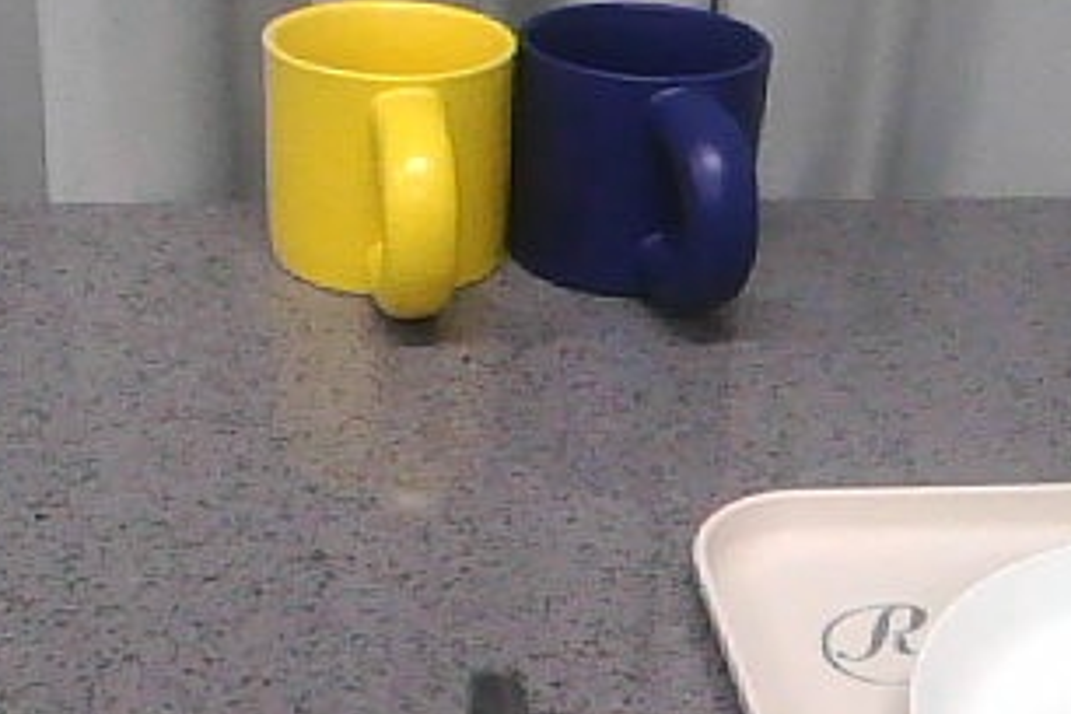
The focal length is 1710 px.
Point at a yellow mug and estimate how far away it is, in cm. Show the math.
Pixel: (390, 85)
Edges: (267, 159), (509, 159)
Size in pixels = 509 - 267 = 242 px
Real size ≈ 8.4 cm
Distance from the camera = focal length * real size / size in pixels = 1710 * 8.4 / 242 = 59.4 cm
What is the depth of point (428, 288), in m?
0.555
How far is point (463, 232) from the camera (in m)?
0.591
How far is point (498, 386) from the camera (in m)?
0.546
